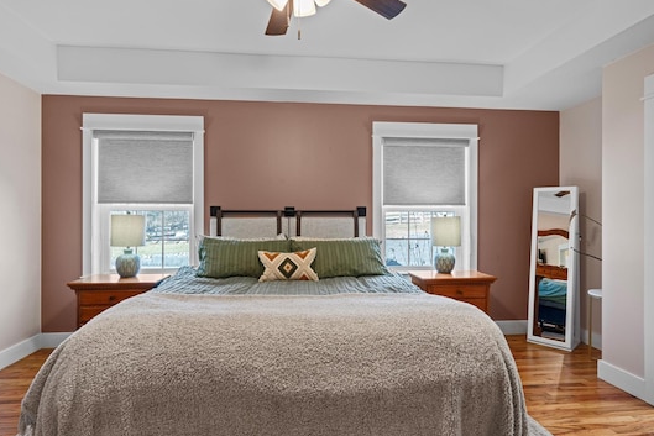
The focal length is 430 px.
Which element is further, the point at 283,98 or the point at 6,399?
the point at 283,98

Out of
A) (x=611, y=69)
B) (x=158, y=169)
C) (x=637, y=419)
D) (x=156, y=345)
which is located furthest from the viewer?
(x=158, y=169)

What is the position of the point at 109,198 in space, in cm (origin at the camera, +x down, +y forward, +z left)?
(-20, 421, 218)

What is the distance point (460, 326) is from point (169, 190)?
324 cm

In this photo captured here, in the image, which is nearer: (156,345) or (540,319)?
(156,345)

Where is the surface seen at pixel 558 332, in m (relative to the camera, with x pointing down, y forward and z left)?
(1.15, 4.34, -2.31)

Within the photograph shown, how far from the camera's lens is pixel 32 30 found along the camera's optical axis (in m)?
3.32

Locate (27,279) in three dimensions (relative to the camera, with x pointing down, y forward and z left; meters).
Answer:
(0.58, 3.96, 2.82)

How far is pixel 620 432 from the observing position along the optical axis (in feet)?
8.68

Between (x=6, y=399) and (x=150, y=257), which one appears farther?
(x=150, y=257)

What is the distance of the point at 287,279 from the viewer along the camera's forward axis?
3.28 metres

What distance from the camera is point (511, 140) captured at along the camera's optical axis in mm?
4729

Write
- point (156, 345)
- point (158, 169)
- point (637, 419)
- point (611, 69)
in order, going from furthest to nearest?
point (158, 169) > point (611, 69) > point (637, 419) > point (156, 345)

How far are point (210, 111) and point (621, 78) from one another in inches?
141

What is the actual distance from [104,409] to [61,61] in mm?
3272

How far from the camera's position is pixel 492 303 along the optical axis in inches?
185

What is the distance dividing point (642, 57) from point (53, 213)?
5.20 m

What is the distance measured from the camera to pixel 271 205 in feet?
14.4

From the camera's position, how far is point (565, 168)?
4.74 metres

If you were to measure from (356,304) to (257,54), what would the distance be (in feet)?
8.64

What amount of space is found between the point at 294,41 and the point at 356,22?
0.59 m

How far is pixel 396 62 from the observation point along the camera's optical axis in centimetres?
405

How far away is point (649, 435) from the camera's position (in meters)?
2.62
